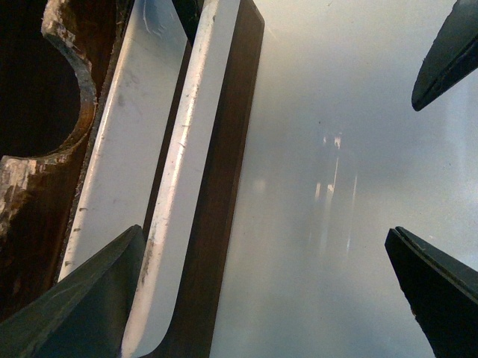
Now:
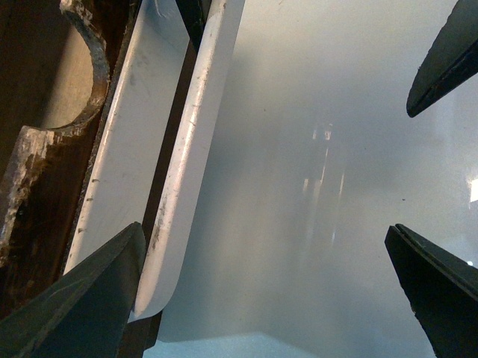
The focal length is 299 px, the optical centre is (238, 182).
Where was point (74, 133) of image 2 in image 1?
moved
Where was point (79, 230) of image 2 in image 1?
moved
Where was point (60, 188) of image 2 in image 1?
moved
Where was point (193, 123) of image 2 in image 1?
moved
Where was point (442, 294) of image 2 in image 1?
on the gripper
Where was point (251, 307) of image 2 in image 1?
[324, 333]
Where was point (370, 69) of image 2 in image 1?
hidden
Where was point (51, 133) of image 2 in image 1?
moved
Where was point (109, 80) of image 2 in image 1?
moved
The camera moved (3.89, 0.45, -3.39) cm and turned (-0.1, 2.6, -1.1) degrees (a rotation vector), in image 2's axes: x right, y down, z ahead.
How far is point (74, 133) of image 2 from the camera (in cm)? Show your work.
In image 1: it moved, so can't triangulate
Estimated depth ≈ 10.0 cm
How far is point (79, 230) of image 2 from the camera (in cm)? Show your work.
In image 1: it moved, so can't triangulate
Estimated depth ≈ 9.7 cm
